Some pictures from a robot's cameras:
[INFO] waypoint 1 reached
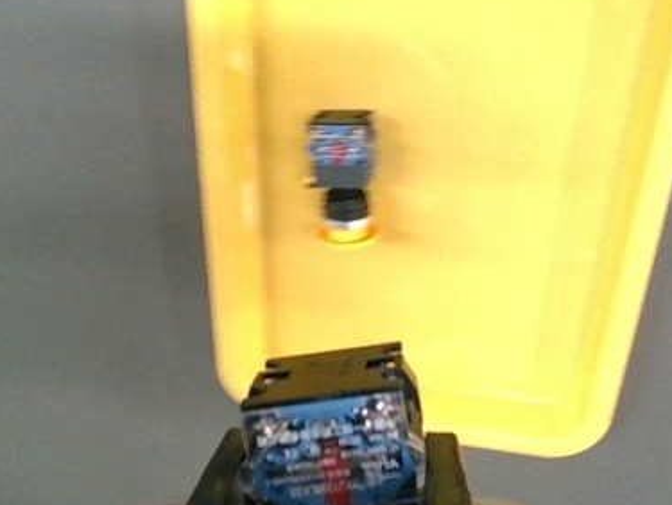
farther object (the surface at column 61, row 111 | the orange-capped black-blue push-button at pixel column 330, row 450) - the surface at column 61, row 111
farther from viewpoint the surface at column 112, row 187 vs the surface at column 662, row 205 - the surface at column 112, row 187
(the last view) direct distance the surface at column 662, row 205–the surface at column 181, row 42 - 11.6 in
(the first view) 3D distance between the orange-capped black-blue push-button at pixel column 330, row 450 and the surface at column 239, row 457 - 0.8 in
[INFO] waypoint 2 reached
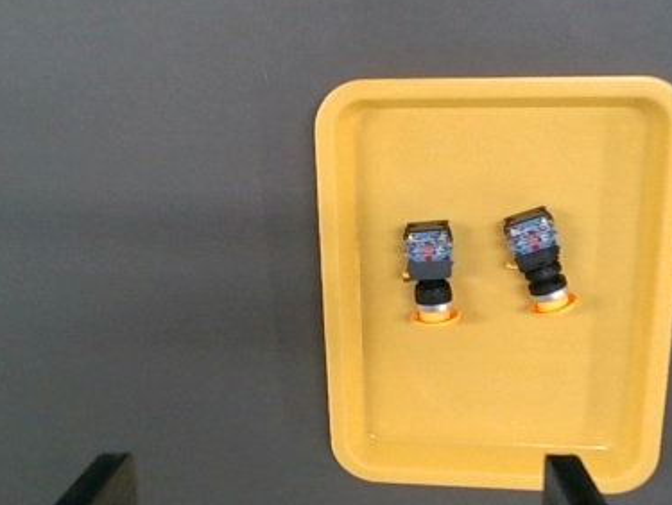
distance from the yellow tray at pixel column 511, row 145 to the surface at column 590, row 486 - 16.4 in
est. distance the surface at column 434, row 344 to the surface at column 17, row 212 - 14.8 in
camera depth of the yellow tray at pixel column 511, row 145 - 20.4 in
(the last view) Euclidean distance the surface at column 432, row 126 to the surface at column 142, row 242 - 10.4 in
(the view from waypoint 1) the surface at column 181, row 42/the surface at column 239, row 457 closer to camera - the surface at column 239, row 457
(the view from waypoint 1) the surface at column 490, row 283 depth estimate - 17.7 in
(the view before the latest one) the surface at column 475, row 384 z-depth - 19.3 in
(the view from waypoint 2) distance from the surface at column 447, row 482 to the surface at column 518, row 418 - 3.2 in
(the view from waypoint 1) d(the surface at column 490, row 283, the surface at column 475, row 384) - 3.3 in
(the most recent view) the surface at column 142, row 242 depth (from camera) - 23.6 in
